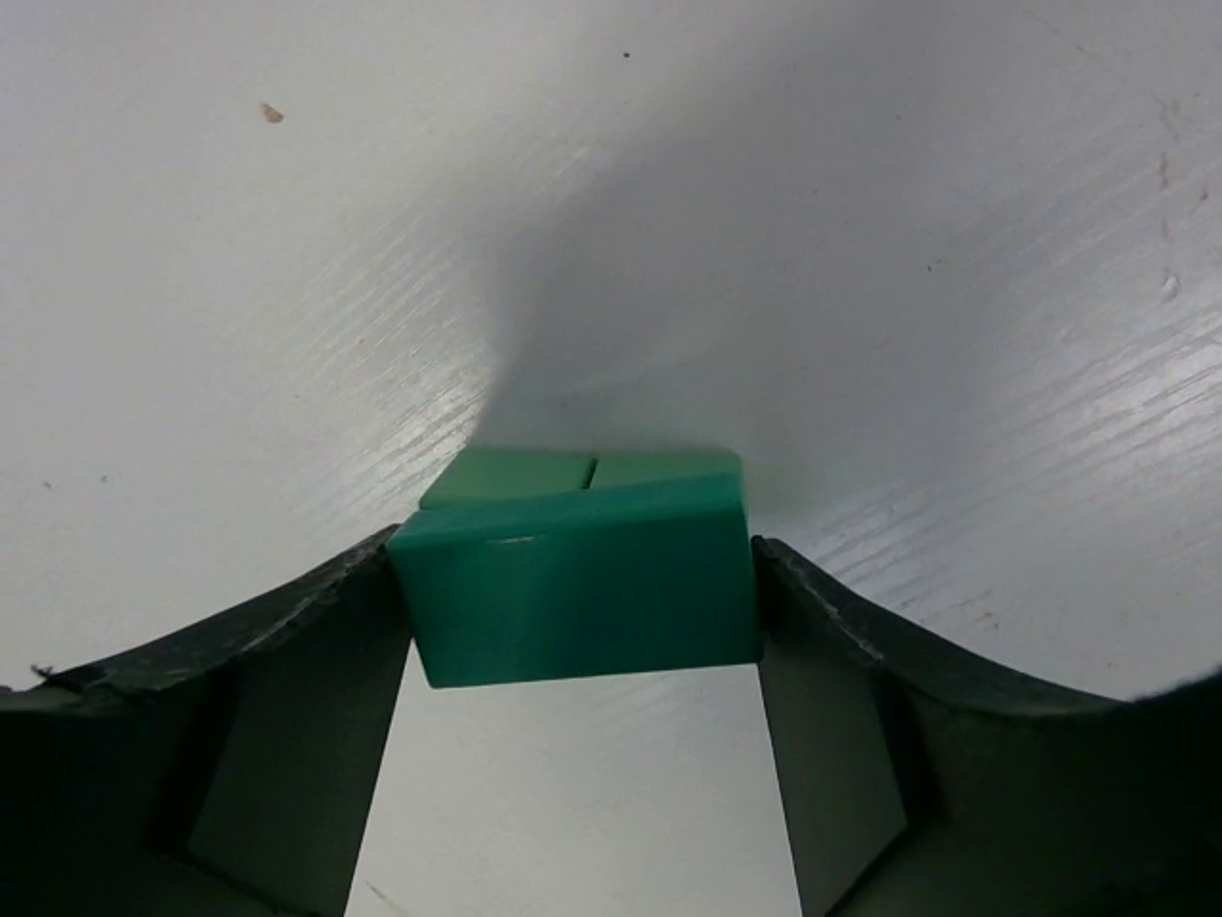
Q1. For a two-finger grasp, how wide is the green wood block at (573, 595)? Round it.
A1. 3 centimetres

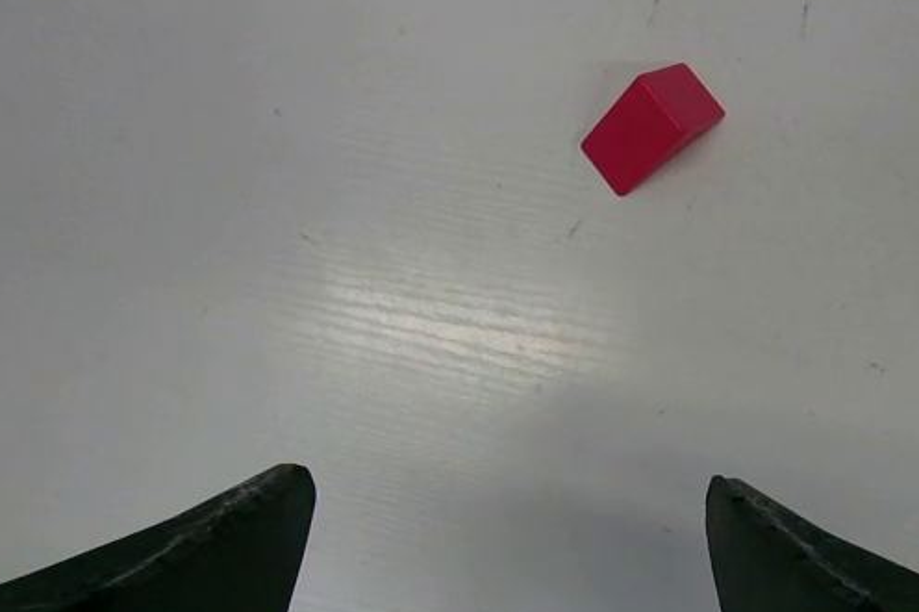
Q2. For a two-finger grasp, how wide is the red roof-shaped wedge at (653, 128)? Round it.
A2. 3 centimetres

